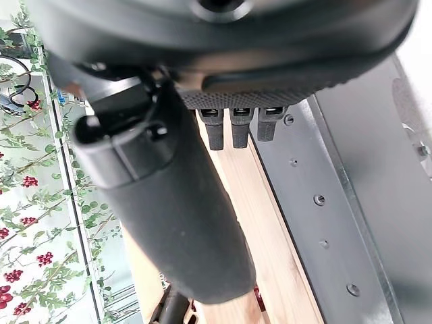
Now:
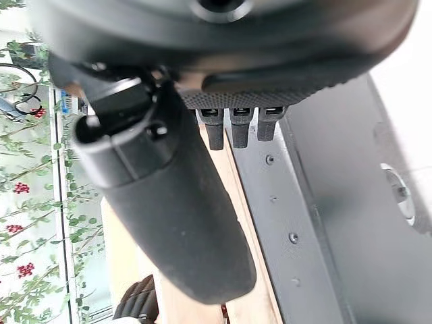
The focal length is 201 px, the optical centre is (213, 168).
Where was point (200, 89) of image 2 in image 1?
on the gripper
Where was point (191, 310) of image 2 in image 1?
hidden
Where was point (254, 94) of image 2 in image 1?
on the gripper
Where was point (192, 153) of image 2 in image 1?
on the gripper
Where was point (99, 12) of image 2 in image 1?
on the gripper
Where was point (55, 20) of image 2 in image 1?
on the gripper
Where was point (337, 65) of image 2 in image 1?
on the gripper
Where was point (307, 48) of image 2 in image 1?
on the gripper
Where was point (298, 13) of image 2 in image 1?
on the gripper
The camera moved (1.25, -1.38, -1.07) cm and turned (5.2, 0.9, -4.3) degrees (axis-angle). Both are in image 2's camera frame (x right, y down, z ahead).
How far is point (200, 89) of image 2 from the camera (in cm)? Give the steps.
Same point in image 1: it moves with the camera, so can't triangulate
Depth by eye ≈ 6.2 cm
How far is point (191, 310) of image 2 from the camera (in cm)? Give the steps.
Same point in image 1: hidden, so can't triangulate
Depth by eye ≈ 20.8 cm
